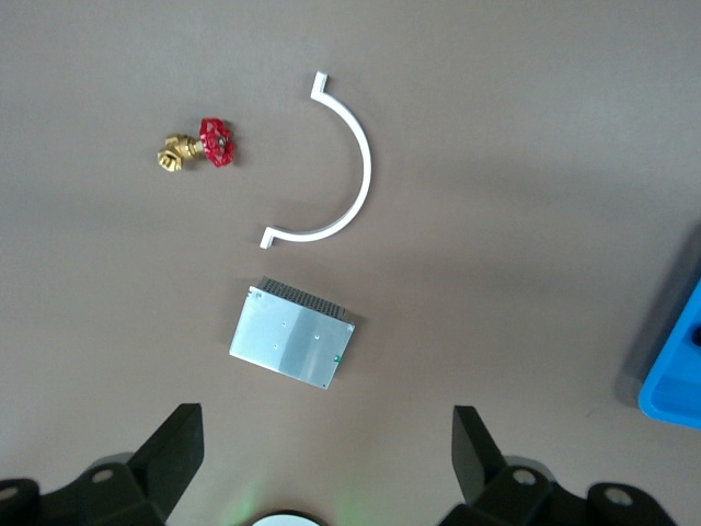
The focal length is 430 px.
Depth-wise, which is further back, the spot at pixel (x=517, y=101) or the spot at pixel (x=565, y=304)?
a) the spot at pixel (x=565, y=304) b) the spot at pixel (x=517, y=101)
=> a
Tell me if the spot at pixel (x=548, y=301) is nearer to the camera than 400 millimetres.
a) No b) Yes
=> a
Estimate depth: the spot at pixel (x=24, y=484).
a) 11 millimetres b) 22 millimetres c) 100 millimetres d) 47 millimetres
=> c
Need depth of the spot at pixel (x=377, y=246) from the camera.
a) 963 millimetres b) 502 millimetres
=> b
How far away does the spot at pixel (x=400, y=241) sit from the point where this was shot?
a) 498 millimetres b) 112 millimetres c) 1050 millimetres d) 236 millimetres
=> a
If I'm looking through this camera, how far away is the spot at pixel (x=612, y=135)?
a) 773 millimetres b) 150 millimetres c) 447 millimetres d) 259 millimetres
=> c
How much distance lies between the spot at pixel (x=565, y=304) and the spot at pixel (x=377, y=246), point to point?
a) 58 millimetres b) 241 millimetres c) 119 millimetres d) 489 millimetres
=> b
